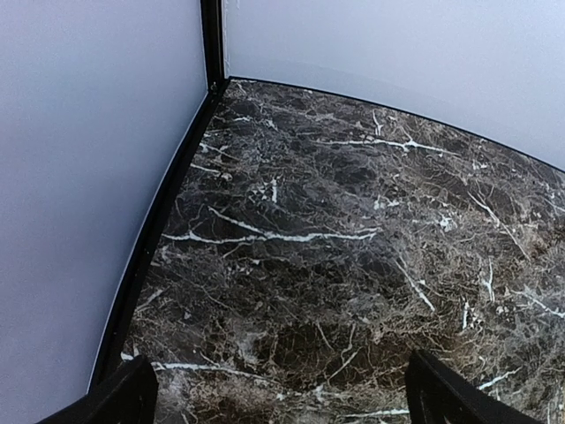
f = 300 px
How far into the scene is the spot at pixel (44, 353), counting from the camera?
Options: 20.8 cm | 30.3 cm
20.8 cm
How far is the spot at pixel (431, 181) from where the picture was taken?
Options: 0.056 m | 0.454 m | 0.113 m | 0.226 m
0.454 m
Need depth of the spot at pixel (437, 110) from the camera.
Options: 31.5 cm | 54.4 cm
54.4 cm
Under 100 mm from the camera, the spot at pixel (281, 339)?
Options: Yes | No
No
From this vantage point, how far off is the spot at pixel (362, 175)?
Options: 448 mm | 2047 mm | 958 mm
448 mm
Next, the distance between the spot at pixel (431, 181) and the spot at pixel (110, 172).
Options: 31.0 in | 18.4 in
18.4 in
